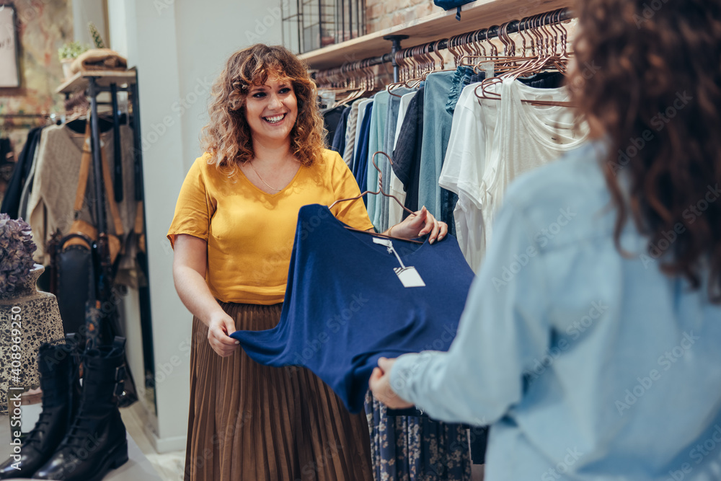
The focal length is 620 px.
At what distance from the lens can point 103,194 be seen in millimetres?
3248

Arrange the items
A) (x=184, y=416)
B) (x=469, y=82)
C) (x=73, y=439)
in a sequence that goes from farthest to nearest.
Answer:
(x=184, y=416) → (x=469, y=82) → (x=73, y=439)

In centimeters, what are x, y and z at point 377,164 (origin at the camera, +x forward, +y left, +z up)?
(243, -7, 30)

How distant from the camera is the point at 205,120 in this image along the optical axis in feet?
9.72

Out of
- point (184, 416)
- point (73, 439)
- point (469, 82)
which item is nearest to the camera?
point (73, 439)

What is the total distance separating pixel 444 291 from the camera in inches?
52.4

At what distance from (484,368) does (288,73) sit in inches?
48.4

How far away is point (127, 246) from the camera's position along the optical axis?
3340mm

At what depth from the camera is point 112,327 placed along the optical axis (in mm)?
3205

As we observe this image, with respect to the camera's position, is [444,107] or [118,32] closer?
[444,107]

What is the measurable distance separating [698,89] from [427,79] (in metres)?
1.55

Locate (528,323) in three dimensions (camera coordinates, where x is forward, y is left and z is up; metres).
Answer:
(0.70, -0.19, -0.09)

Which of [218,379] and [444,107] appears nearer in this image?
[218,379]

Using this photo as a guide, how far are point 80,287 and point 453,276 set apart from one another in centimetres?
226

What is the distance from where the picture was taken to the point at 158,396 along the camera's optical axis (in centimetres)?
298

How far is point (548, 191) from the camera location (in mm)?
681

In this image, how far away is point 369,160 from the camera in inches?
96.3

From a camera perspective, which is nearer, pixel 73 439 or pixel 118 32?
pixel 73 439

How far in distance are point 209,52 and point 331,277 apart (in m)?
1.98

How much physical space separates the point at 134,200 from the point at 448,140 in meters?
1.97

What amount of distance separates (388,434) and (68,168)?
7.59 ft

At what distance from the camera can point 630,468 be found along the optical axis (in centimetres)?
71

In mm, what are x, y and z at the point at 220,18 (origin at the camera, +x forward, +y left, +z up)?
(2971, 671, 1062)
